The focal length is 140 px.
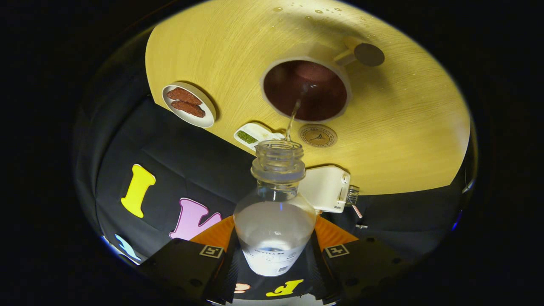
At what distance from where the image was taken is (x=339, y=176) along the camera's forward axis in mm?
384

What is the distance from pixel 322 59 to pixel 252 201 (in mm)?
142

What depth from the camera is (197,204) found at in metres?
0.52

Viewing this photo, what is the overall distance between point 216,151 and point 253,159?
0.596 feet

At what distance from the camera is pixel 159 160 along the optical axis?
1.611 feet

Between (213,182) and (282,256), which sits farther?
(213,182)

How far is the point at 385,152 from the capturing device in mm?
278

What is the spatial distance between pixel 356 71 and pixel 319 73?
0.06m

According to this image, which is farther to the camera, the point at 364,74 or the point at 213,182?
the point at 213,182

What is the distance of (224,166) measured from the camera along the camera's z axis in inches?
23.91

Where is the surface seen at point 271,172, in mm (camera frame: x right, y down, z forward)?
(-3, 10, 86)

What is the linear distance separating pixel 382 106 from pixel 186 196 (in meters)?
0.74

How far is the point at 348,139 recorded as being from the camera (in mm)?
297

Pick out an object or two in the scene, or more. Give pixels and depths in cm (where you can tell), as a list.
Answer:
- thin stream (293, 121)
- white box (326, 188): 37.3 cm
- round coaster (318, 135): 31.9 cm
- small white dish (253, 136): 41.5 cm
- cup (306, 90): 16.8 cm
- pale wood table (403, 140)

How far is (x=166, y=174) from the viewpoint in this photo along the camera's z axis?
494 mm

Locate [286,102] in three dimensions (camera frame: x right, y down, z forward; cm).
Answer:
(1.2, -7.6, 15.3)

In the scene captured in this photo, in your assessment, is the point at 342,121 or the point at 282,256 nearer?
the point at 282,256

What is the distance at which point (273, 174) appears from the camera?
8.6 centimetres
